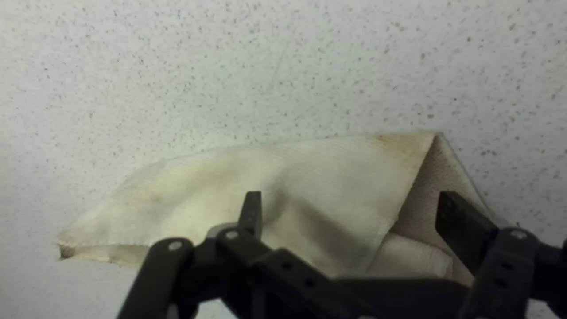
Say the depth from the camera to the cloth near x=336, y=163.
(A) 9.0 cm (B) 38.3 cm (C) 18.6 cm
C
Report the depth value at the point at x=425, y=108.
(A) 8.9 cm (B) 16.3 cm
B
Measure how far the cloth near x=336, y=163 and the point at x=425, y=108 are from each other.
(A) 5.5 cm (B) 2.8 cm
A
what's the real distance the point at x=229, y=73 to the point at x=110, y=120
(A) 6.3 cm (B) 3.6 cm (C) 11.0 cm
C
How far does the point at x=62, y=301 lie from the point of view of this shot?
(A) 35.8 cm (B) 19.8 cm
A
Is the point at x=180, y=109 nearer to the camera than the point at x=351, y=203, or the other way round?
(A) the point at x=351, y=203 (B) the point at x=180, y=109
A
